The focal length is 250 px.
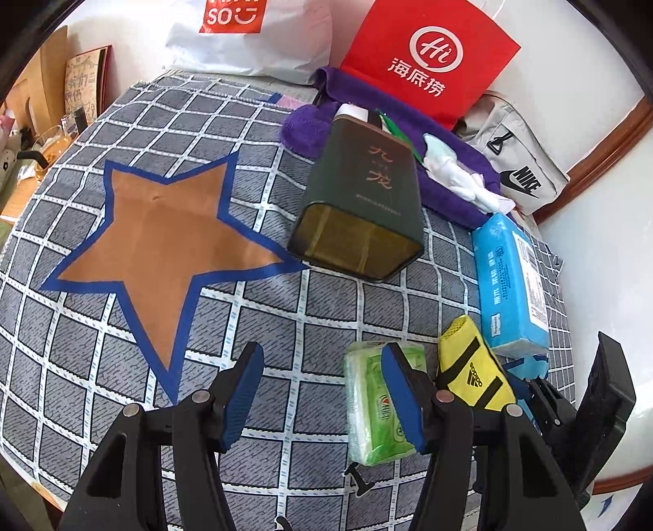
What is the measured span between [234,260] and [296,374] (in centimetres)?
8.4

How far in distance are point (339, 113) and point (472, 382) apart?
1.009 ft

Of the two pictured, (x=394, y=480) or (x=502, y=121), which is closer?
(x=394, y=480)

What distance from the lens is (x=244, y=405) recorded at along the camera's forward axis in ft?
0.272

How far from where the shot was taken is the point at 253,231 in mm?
174

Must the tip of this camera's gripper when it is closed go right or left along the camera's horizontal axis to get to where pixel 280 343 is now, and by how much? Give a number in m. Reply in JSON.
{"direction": "left", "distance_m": 0.026}

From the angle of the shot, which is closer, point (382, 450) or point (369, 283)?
point (382, 450)

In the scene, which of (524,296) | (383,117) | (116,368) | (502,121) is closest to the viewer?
(116,368)

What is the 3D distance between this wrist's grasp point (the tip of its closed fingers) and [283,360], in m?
0.030

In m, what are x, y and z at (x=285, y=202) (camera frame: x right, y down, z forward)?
(-0.029, -0.065, 0.192)

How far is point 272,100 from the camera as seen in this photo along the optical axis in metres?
0.251

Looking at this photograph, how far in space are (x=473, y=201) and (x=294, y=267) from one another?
227mm

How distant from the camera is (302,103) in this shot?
27.1cm

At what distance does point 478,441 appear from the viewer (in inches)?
2.36

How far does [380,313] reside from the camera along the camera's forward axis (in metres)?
0.185

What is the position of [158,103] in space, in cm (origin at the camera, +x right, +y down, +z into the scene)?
(-18.8, -20.6, 18.4)

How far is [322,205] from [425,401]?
0.106 m

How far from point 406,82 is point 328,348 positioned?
406 millimetres

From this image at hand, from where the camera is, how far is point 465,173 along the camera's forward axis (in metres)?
0.245

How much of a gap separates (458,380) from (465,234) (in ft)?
0.632

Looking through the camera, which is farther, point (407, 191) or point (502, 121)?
point (502, 121)

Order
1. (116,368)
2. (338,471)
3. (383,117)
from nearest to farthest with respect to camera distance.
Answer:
(116,368) < (338,471) < (383,117)

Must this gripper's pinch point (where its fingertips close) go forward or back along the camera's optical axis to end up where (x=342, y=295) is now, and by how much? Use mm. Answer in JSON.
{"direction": "forward", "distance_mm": 50}

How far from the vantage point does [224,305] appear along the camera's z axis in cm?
14.6

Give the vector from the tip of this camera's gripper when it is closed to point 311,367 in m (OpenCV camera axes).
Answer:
(-0.007, 0.017, 0.020)

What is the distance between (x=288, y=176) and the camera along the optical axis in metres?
0.203

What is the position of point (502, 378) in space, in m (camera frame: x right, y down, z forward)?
(0.171, 0.090, 0.181)
